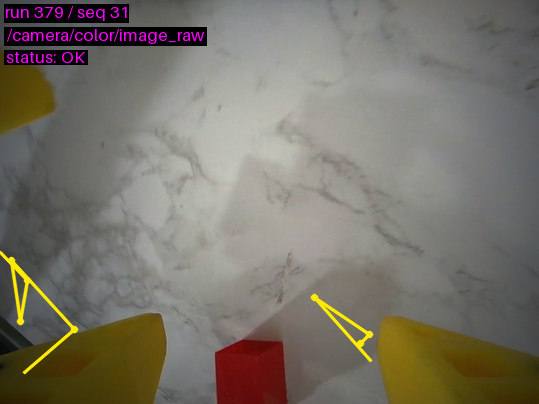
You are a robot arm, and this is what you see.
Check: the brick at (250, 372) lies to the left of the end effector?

Yes

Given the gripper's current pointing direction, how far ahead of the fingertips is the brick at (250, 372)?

6.0 centimetres

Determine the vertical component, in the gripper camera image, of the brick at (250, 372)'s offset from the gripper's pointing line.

9.2 centimetres down

